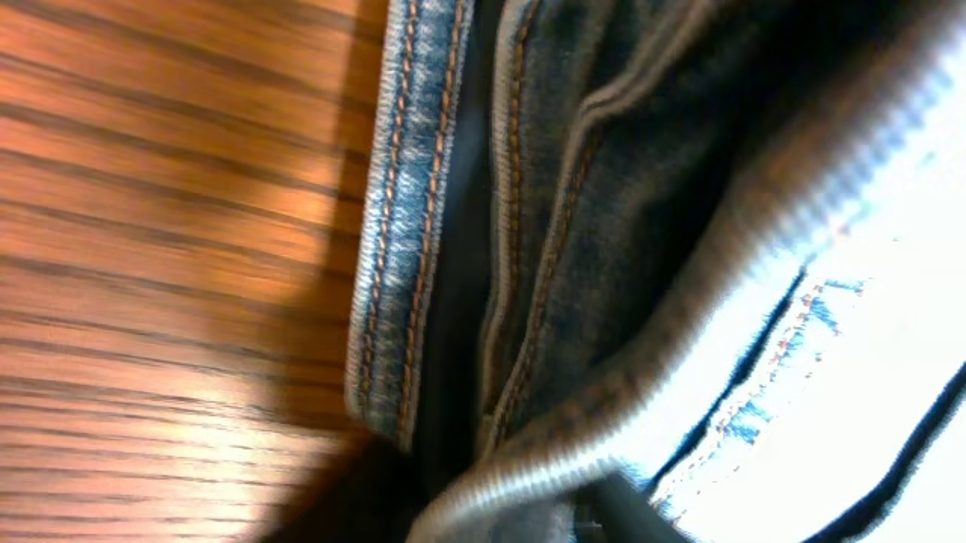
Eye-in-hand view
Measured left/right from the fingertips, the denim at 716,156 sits 1.5 in to the right.
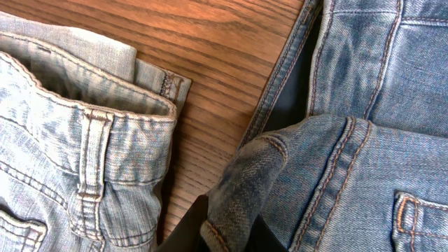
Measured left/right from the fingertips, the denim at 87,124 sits 2.5 in to the left.
